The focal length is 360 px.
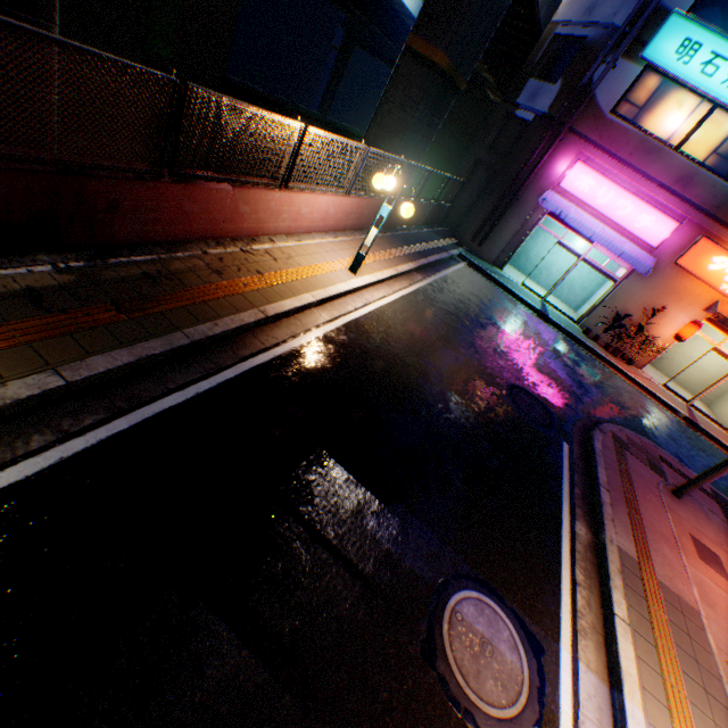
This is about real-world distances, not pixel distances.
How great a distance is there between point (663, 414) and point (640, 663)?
490 inches

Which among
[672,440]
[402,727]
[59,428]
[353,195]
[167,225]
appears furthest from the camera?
[672,440]

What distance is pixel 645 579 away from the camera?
5.48 metres

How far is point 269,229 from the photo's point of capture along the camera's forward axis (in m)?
7.57

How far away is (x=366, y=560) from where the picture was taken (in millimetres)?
3799

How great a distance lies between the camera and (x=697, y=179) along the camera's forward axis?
13148mm

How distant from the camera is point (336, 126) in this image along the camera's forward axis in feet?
91.5

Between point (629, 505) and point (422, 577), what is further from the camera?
point (629, 505)

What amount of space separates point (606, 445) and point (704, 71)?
44.4ft

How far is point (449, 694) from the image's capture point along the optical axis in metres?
3.26

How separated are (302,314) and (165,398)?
3.05 meters

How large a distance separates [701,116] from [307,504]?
1873 centimetres

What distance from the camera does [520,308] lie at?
14867 mm

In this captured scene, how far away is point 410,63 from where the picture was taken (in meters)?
12.2

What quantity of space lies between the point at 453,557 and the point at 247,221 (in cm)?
651

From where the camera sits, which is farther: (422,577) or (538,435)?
(538,435)

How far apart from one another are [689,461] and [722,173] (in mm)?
10585

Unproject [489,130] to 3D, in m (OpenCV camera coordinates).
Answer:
(6.02, -11.20, 17.44)

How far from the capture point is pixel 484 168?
57.6 feet

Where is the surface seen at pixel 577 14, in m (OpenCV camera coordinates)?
(8.36, -13.72, 14.27)

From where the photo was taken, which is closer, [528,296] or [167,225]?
[167,225]

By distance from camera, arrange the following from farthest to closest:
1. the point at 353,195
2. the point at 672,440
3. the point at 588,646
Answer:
the point at 672,440, the point at 353,195, the point at 588,646

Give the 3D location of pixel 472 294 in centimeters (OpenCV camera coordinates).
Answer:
(389, -251, 1305)
